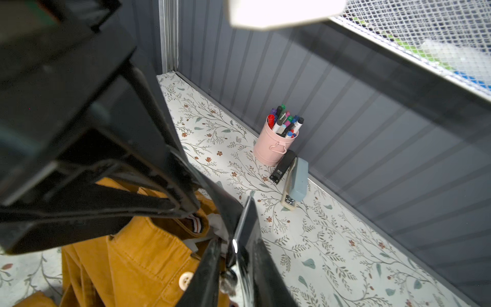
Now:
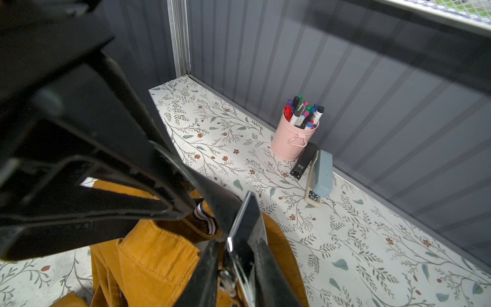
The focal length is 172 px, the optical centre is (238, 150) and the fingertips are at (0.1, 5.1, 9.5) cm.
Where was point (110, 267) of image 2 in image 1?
[84, 265]
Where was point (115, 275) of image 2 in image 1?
[90, 273]
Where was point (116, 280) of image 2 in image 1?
[91, 278]
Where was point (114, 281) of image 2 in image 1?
[88, 279]
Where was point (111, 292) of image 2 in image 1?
[85, 291]
